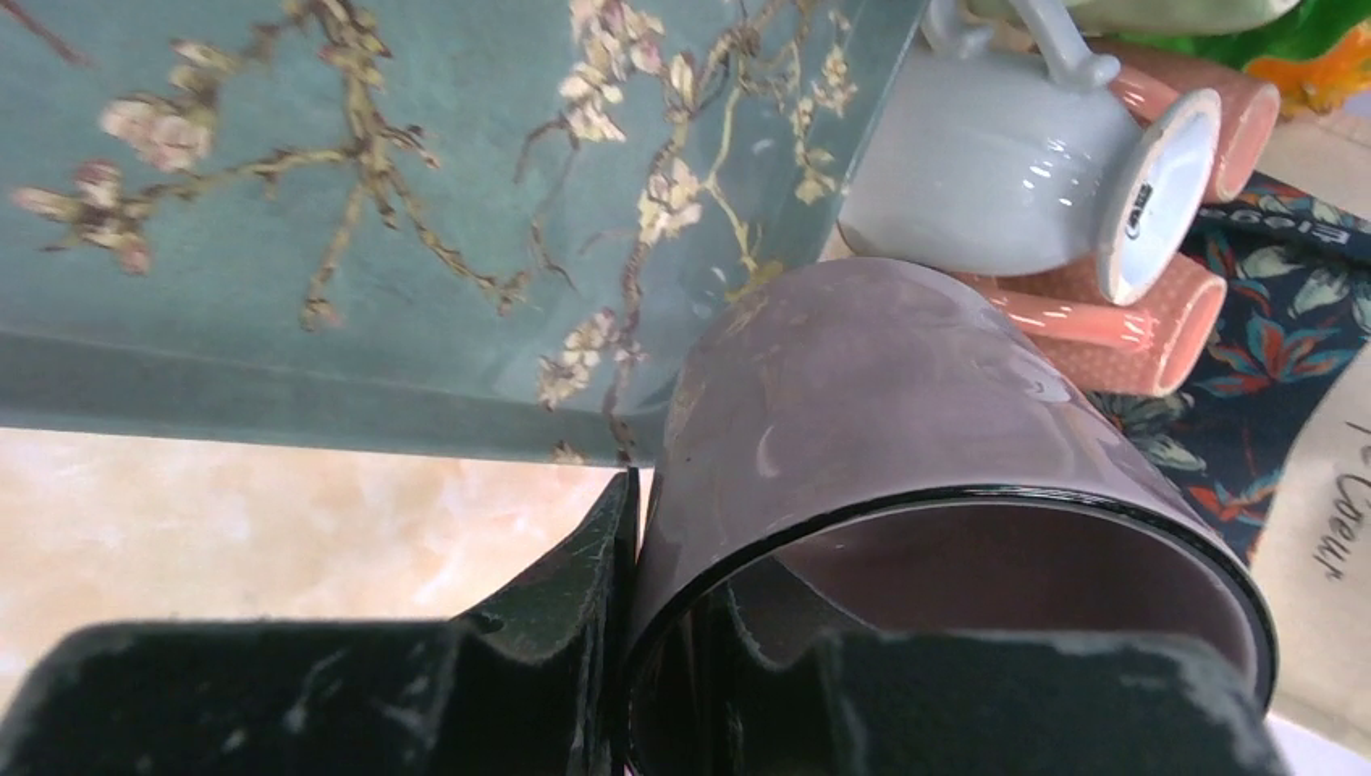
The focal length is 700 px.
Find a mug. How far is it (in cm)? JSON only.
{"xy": [1016, 178], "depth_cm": 21.4}
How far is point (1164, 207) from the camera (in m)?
0.228
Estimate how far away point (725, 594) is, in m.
0.085
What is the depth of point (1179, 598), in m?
0.099
